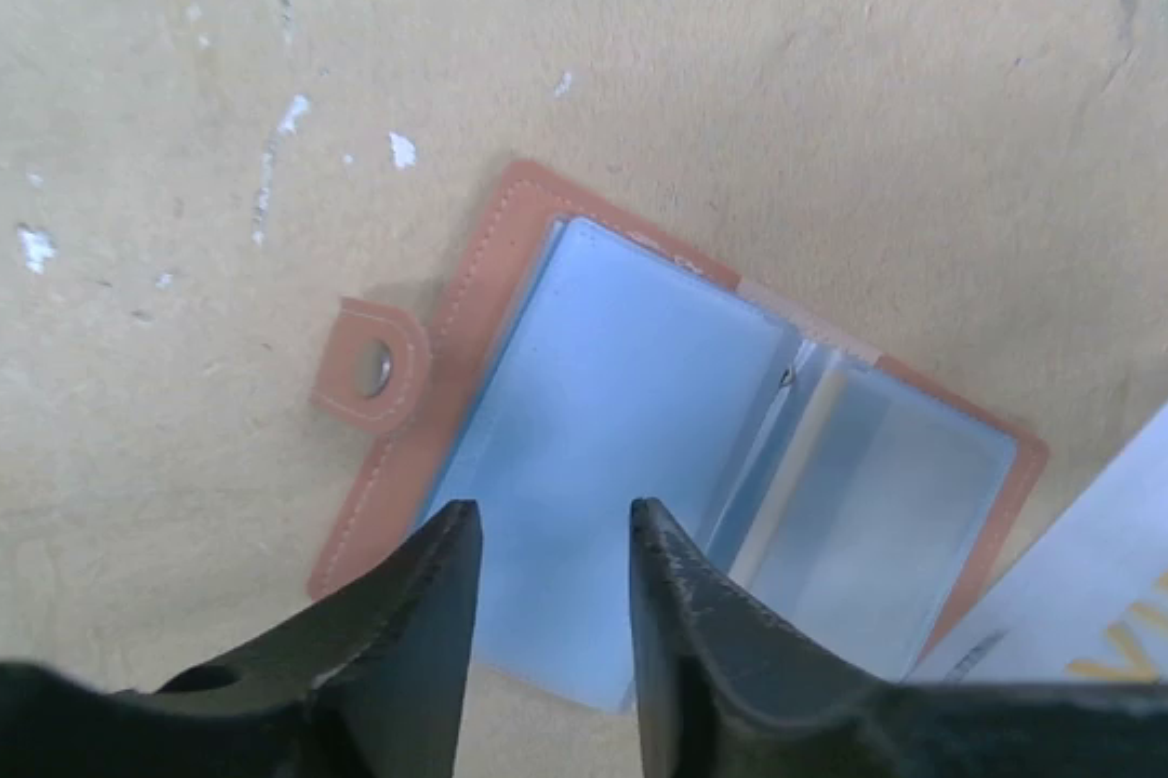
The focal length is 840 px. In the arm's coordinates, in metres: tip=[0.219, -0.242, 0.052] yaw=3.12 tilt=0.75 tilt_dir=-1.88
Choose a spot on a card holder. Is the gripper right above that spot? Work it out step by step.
Card holder: pixel (600, 368)
Spot straight below the gripper: (522, 479)
Error right in the picture ≈ 0.017 m
Error up in the picture ≈ 0.022 m
Picture right, in the arm's axes = (cos(yaw), sin(yaw)) = (cos(3.12), sin(3.12)) = (-1.000, 0.022)
Picture up, in the arm's axes = (-sin(yaw), cos(yaw)) = (-0.022, -1.000)
Move = error right * picture right + error up * picture up = 0.017 * (-1.000, 0.022) + 0.022 * (-0.022, -1.000) = (-0.017, -0.022) m
New position = tip + move = (0.219, -0.242) + (-0.017, -0.022) = (0.202, -0.264) m
Length of the move = sqrt((-0.017)^2 + (-0.022)^2) = 0.028 m
Lined up (within 0.02 m)? 0.028 >= 0.02, so no
